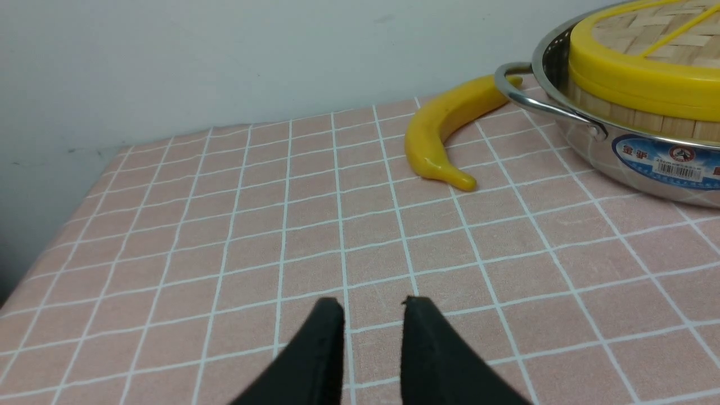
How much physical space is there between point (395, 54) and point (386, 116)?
0.226 feet

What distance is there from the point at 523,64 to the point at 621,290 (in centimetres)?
20.5

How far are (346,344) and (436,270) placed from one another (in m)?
0.08

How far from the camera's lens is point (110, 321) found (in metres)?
0.36

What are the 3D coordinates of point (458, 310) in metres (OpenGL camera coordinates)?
(0.059, -0.062, -0.311)

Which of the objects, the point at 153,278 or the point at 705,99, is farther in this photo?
the point at 153,278

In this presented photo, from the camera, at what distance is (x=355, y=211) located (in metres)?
0.41

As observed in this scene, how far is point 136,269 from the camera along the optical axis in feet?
1.32

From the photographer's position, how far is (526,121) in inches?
18.77

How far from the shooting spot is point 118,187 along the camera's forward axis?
0.51 m

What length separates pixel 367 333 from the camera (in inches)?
12.04

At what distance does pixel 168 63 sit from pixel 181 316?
306 millimetres

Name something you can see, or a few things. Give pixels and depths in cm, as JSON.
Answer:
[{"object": "pot", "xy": [619, 168], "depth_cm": 34.4}]

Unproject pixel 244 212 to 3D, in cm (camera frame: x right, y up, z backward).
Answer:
(-10.3, -0.3, -44.1)

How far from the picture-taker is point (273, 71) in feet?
1.81

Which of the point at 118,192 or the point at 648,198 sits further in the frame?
the point at 118,192

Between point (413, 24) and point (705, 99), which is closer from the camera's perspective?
point (705, 99)

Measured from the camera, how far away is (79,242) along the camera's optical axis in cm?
44.7
